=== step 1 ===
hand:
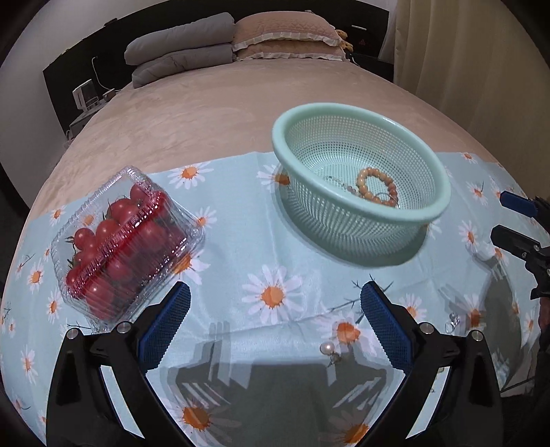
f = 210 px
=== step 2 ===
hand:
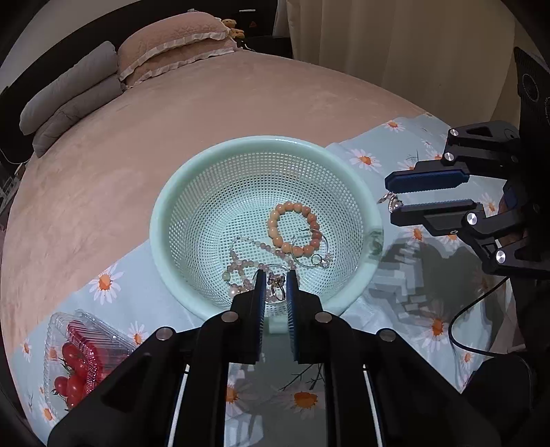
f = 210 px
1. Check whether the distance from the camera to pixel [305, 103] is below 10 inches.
No
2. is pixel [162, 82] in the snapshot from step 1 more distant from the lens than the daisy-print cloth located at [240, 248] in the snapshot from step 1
Yes
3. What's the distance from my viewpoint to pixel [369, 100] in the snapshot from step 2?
The camera is 19 inches from pixel [369, 100] in the snapshot from step 2.
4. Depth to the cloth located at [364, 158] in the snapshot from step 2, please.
13 inches from the camera.
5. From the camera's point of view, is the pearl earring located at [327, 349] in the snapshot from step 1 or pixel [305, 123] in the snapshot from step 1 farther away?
Pixel [305, 123] in the snapshot from step 1, by depth.
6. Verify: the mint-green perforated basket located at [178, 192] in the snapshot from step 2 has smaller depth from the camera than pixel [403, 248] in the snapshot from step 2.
Yes
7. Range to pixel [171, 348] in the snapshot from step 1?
Estimated at 6 inches.
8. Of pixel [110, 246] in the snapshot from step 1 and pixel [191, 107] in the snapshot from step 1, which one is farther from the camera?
That would be pixel [191, 107] in the snapshot from step 1.
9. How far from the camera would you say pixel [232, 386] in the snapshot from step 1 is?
The camera is 5 inches from pixel [232, 386] in the snapshot from step 1.
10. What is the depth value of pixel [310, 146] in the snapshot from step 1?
Depth: 11 inches.
